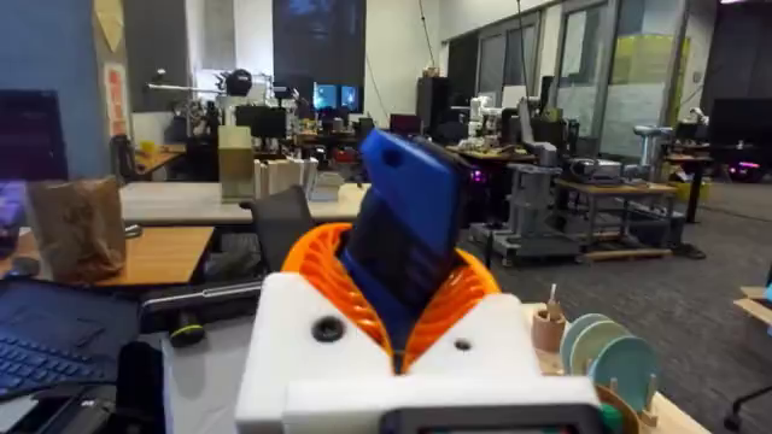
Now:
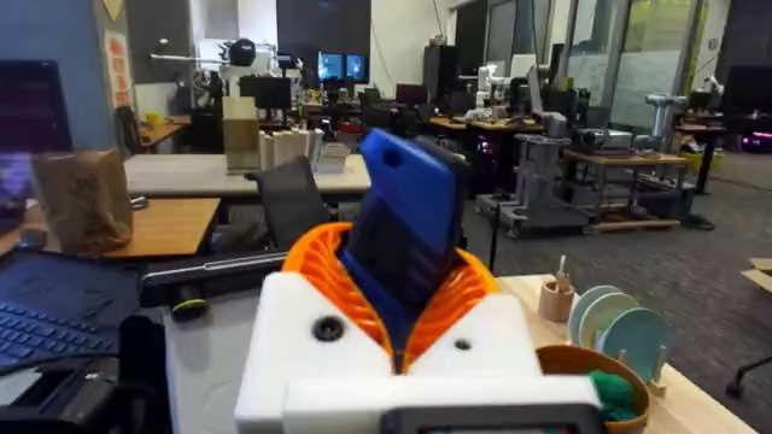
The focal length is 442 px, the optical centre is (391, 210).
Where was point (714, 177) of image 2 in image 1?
[704, 206]
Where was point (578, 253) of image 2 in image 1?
[570, 283]
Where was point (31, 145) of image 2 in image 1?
[27, 173]
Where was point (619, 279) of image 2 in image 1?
[612, 308]
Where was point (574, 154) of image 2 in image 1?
[565, 183]
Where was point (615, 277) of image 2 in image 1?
[608, 307]
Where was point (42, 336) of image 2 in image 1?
[33, 366]
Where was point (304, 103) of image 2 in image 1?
[299, 132]
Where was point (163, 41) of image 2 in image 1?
[161, 71]
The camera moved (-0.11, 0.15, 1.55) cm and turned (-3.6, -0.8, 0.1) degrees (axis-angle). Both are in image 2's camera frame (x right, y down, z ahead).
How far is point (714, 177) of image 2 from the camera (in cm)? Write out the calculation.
Match in image 1: (704, 206)
Lens distortion: small
Without the rotation = (704, 206) rotated by (3.6, 0.8, -0.1) degrees = (714, 177)
Disparity in x = 714 − 714 = 0 px, too small to triangulate
Estimated depth ≈ 687.0 cm
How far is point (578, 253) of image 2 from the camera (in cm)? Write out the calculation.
Match in image 1: (570, 283)
Lens distortion: small
Without the rotation = (570, 283) rotated by (3.6, 0.8, -0.1) degrees = (576, 255)
Disparity in x = 576 − 578 = -2 px, too small to triangulate
Estimated depth ≈ 376.2 cm
